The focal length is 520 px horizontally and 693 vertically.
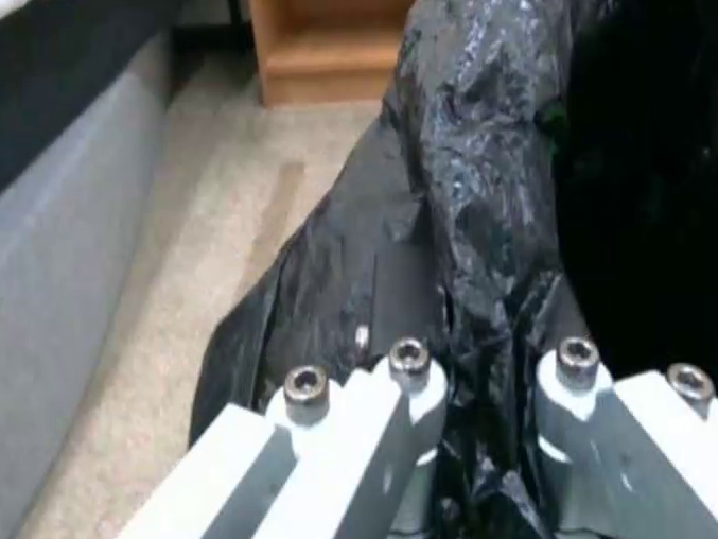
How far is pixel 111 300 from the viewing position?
0.67 meters

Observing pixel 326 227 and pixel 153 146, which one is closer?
pixel 326 227

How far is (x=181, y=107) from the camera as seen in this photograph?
1.10m

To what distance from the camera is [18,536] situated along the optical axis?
501mm

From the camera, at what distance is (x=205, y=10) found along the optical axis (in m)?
1.31

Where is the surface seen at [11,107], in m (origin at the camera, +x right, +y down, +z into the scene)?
(-0.335, -0.118, 0.528)

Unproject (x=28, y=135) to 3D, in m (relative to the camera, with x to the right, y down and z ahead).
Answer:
(-0.335, -0.103, 0.555)

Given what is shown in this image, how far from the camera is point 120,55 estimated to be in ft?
2.38

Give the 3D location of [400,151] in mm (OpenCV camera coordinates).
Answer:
(11, -24, 137)

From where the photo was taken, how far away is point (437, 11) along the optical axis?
0.14m

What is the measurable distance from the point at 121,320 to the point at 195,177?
0.909ft

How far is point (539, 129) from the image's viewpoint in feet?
0.39

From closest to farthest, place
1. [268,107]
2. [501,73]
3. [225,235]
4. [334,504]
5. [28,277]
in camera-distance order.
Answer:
[334,504] → [501,73] → [28,277] → [225,235] → [268,107]

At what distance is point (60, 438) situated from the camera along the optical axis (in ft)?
1.80

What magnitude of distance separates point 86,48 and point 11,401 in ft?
1.07

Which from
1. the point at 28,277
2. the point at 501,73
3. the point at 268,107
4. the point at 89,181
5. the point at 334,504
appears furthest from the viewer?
the point at 268,107

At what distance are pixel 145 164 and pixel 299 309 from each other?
0.79 meters

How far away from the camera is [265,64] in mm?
1054

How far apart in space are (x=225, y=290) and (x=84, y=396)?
7.19 inches

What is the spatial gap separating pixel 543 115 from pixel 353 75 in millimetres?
966

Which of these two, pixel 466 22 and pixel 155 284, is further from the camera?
pixel 155 284

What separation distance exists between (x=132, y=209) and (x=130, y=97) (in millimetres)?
129

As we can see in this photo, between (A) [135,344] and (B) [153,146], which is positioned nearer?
(A) [135,344]
